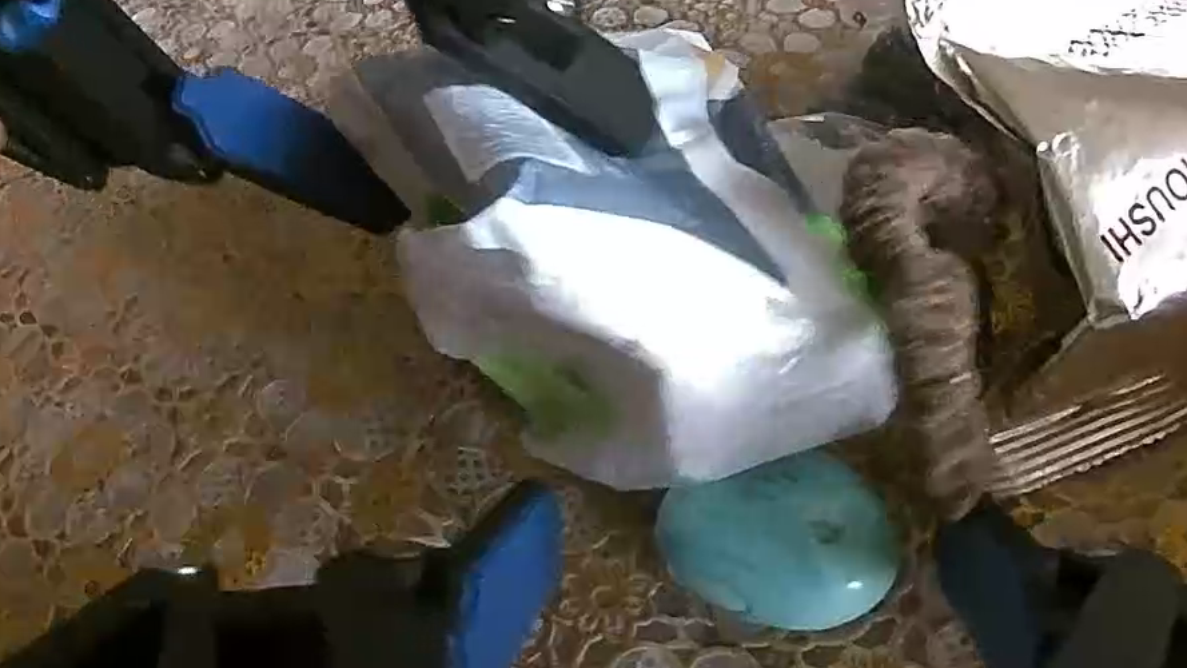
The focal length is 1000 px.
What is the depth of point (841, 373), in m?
0.146
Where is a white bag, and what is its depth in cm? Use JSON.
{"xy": [652, 281], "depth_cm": 13.8}
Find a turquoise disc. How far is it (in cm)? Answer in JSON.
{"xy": [779, 561], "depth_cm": 14.9}
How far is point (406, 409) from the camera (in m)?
0.192
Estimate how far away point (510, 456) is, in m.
0.184
